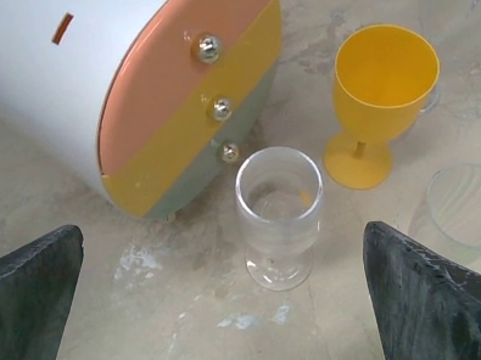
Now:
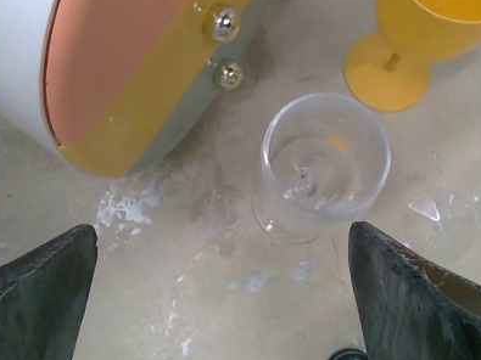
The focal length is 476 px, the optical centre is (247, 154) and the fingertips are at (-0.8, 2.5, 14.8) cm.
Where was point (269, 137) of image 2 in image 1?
[240, 176]
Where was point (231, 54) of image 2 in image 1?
[232, 138]
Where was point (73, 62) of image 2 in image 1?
[118, 120]
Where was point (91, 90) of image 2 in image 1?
[127, 139]
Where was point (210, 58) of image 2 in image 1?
[213, 138]
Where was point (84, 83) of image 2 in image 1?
[123, 133]
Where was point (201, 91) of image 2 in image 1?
[207, 163]
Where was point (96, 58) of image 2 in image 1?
[132, 119]
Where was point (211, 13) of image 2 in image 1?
[212, 102]
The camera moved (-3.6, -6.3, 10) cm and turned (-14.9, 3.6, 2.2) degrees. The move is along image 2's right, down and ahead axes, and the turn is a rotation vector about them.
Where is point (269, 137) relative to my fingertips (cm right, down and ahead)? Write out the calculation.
Match in image 1: (240, 176)
Lens distortion: small
Corrected for the turn = (240, 176) rotated by (14.9, -3.6, -2.2) degrees = (208, 51)
Shift in y = 51 - 137 = -86 px
Pixels from centre = 51 - 154 = -103 px
Depth = (focal length * move down - pixels from centre * move ahead) / shift = (476 * (-6.3) - (-103) * 10) / (-86) = (-2998.8 - (-1030)) / (-86) = -1968.8 / (-86) = 22.9 cm
Right of the camera = (x - centre x) * depth / focal length = (269 - 247) * 22.9 / 476 = 1.1 cm
Down from the camera = (y - centre y) * depth / focal length = (137 - 154) * 22.9 / 476 = -0.8 cm
Offset = (right, down, depth) - fingertips = (1.1, -0.8, 22.9) - (-0.8, 2.5, 14.8) = (1.9, -3.3, 8.1) cm
Between the fingers? no
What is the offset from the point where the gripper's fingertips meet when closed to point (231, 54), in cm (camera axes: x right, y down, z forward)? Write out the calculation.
Match in image 1: (232, 138)
Lens distortion: small
Corrected for the turn = (232, 138) rotated by (14.9, -3.6, -2.2) degrees = (197, 11)
Shift in y = 11 - 54 = -43 px
Pixels from centre = 11 - 154 = -143 px
Depth = (focal length * move down - pixels from centre * move ahead) / shift = (476 * (-6.3) - (-143) * 10) / (-43) = (-2998.8 - (-1430)) / (-43) = -1568.8 / (-43) = 36.5 cm
Right of the camera = (x - centre x) * depth / focal length = (231 - 247) * 36.5 / 476 = -1.2 cm
Down from the camera = (y - centre y) * depth / focal length = (54 - 154) * 36.5 / 476 = -7.7 cm
Offset = (right, down, depth) - fingertips = (-1.2, -7.7, 36.5) - (-0.8, 2.5, 14.8) = (-0.4, -10.2, 21.7) cm
Between the fingers? no
